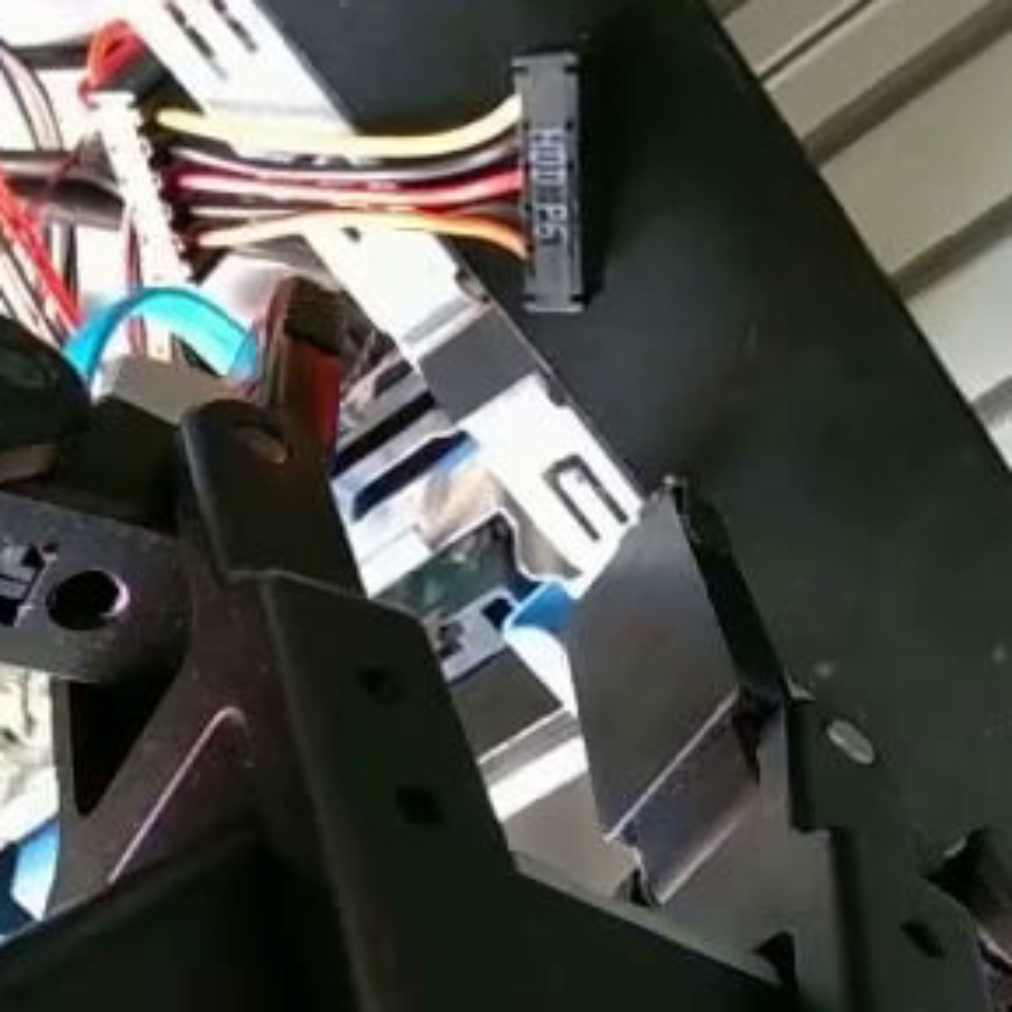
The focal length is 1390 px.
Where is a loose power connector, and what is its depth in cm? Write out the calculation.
Location: (544, 166)
Endpoints: (545, 50), (557, 312)
Size in pixels = √((557 - 545)² + (312 - 50)²) = 262 px
Actual size ≈ 2.4 cm
Depth = focal length · actual size / size in pixels = 1390 · 2.4 / 262 = 12.7 cm
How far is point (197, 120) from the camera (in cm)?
14.7
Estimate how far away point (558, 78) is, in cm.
12.7
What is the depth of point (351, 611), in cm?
9.6
